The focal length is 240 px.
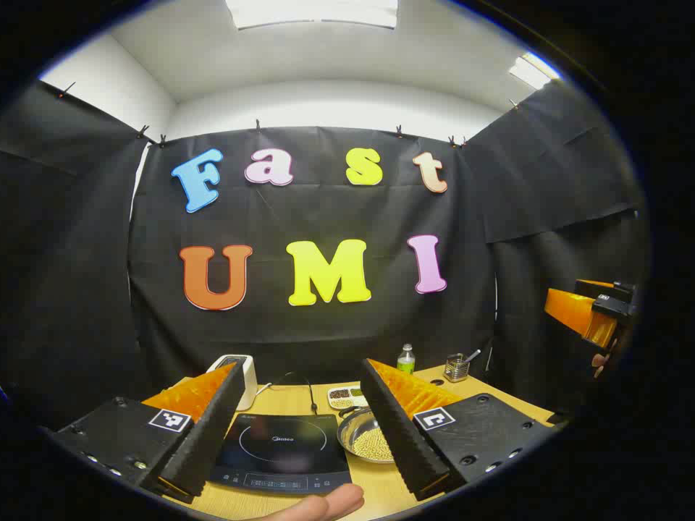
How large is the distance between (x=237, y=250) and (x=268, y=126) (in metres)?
0.803

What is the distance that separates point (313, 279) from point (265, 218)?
13.78 inches

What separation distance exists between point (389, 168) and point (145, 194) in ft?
3.926

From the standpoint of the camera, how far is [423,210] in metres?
1.040

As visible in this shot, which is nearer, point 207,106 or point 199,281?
point 199,281

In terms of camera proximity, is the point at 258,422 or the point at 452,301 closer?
the point at 258,422

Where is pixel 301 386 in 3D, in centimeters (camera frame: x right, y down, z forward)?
(-14.9, 53.2, 72.7)

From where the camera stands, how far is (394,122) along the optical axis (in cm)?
130.6

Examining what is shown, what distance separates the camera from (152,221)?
0.738 metres

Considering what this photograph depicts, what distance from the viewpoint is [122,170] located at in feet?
1.899

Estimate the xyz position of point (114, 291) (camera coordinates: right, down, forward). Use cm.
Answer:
(-88.9, 13.6, 54.2)

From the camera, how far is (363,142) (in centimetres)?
104.4

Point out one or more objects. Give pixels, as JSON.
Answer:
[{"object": "induction cooktop", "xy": [279, 451]}]

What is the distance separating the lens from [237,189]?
0.879 meters

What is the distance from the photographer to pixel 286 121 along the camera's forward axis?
1038 mm

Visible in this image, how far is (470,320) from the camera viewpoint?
0.929m

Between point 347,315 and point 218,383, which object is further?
point 347,315

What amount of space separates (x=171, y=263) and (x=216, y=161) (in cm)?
57.9
